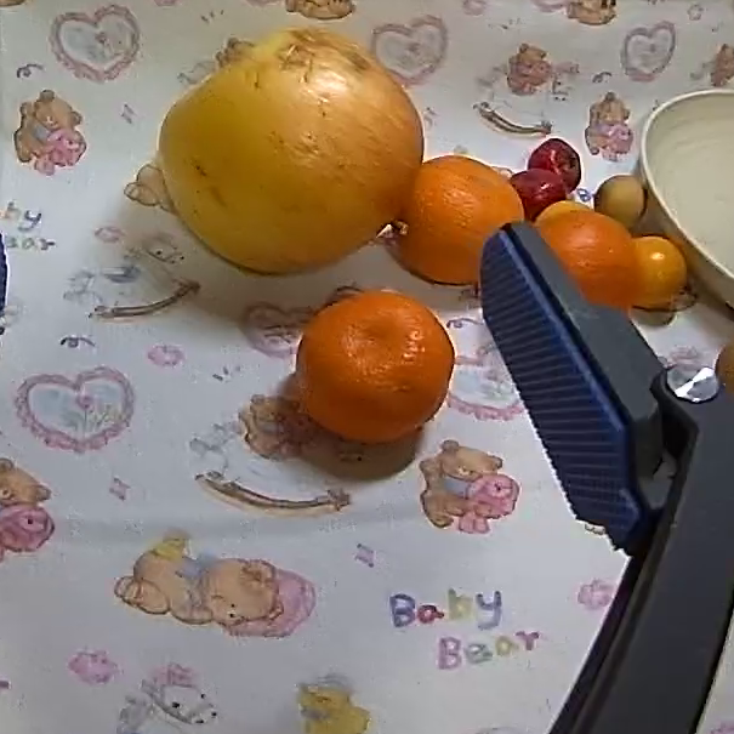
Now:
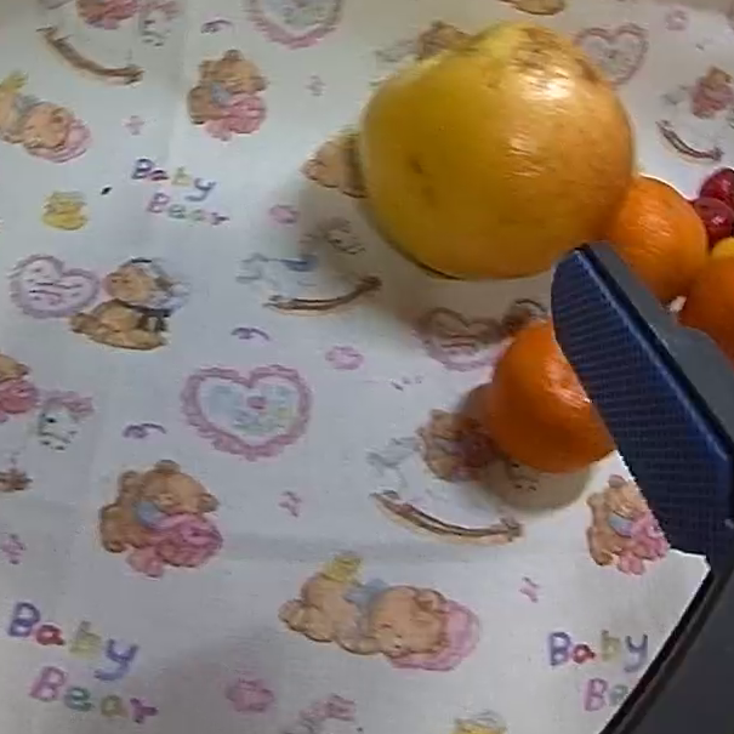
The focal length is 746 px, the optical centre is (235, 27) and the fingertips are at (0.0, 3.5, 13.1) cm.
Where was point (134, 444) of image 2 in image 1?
out of view
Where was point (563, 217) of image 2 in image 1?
[345, 200]
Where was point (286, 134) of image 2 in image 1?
[106, 161]
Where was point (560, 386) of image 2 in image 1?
[359, 357]
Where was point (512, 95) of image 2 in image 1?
[277, 92]
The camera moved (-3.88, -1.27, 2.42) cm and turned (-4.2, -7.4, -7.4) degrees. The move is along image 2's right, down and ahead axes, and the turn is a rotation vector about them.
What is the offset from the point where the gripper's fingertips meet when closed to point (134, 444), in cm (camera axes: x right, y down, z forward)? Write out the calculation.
In image 1: out of view, so can't triangulate
Depth ≈ 17.7 cm
Right of the camera ≈ -2.7 cm
Down from the camera ≈ 11.2 cm
Offset = (right, down, depth) - fingertips = (-2.7, 11.2, 17.7) - (0.0, 3.5, 13.1) = (-2.7, 7.7, 4.6) cm
Between the fingers? no
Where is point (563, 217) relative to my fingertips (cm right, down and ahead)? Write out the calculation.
In image 1: (345, 200)
Lens distortion: too large to triangulate
Depth ≈ 19.8 cm
Right of the camera ≈ 9.6 cm
Down from the camera ≈ 5.5 cm
Offset = (right, down, depth) - fingertips = (9.6, 5.5, 19.8) - (0.0, 3.5, 13.1) = (9.6, 2.0, 6.7) cm
Between the fingers? no
